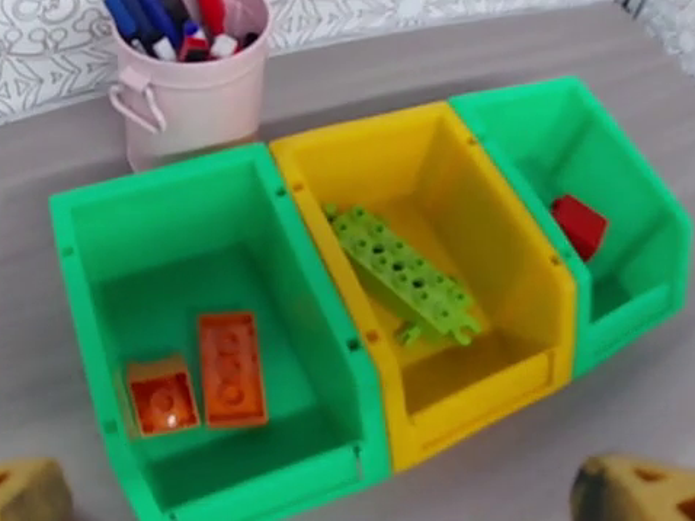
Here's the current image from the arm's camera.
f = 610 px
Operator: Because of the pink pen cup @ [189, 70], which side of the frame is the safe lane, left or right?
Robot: right
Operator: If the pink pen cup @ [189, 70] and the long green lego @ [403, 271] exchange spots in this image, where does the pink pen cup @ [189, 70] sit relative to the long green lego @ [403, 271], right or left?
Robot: right
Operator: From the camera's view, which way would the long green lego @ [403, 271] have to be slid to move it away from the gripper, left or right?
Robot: right
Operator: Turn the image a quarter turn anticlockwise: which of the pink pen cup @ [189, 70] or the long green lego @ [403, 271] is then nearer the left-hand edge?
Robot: the pink pen cup
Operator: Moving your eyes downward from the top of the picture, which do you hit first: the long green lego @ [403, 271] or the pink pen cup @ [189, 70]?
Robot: the pink pen cup
